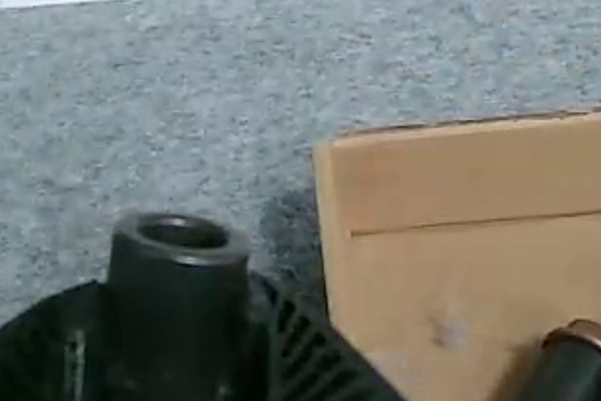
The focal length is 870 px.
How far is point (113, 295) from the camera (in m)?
0.12
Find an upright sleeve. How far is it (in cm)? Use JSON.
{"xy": [159, 376], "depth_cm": 11.8}
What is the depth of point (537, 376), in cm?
23.0
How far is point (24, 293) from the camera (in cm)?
29.4
